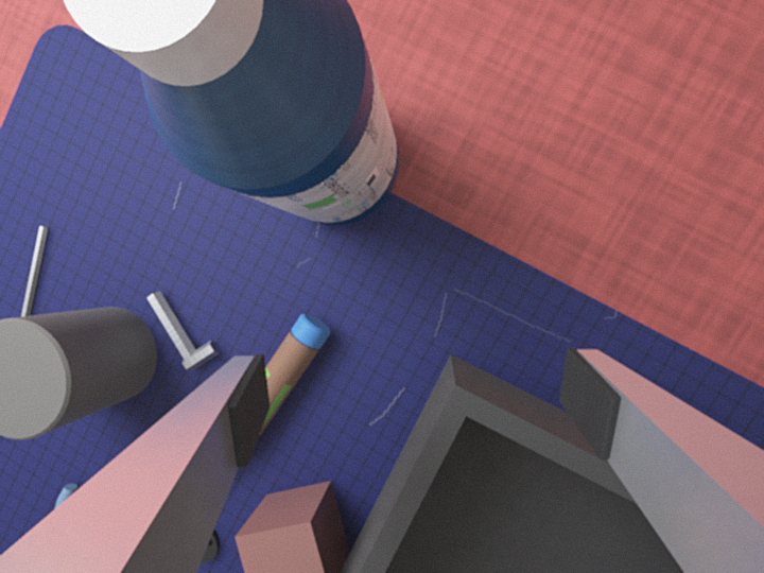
The sideways correction needed to align the end effector with the bottle is 3 cm to the left.
The fingertips would draw level with the driver bit after a forward move of 11 cm.
Measured from the fingertips, the marker is 8 cm away.
